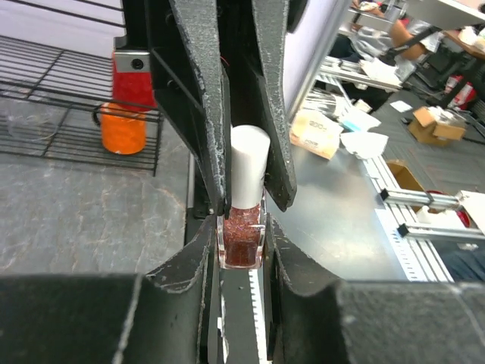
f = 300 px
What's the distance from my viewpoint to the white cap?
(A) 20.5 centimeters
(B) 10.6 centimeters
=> B
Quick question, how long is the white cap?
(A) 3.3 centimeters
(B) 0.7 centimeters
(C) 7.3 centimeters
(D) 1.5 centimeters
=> A
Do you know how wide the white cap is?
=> 1.3 centimeters.
